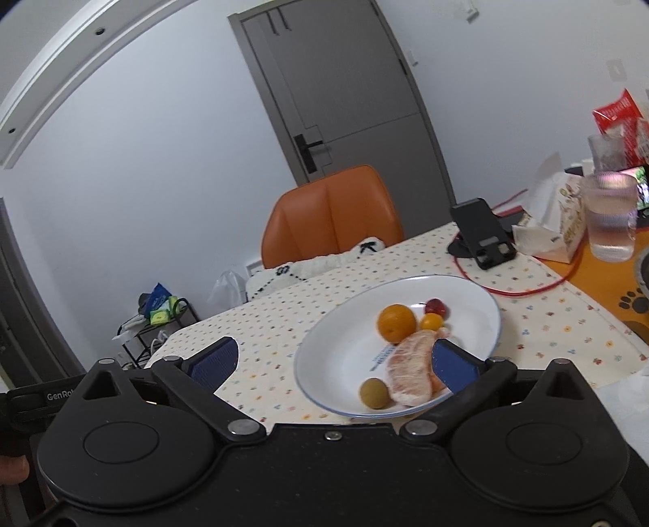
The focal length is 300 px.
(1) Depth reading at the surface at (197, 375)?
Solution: 0.09 m.
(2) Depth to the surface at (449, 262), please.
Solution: 0.44 m.
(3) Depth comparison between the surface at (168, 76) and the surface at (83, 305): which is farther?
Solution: The surface at (83, 305).
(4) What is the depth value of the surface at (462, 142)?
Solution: 1.35 m.
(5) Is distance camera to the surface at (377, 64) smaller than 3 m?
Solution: Yes.
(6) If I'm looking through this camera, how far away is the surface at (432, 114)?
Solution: 1.53 m.
